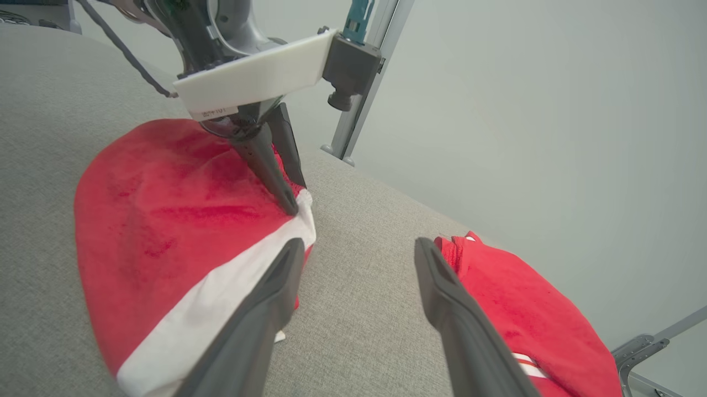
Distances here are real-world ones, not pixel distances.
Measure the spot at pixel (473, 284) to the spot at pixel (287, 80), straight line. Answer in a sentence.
Measured in 3D, the distance from the spot at pixel (473, 284) to the spot at pixel (287, 80) is 24.7 centimeters.
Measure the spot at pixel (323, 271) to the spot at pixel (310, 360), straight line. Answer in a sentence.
Measured in 3D, the distance from the spot at pixel (323, 271) to the spot at pixel (310, 360) is 7.6 centimeters.
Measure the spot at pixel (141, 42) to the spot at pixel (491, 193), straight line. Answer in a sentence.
Measured in 3D, the distance from the spot at pixel (141, 42) to the spot at pixel (491, 193) is 113.5 centimeters.
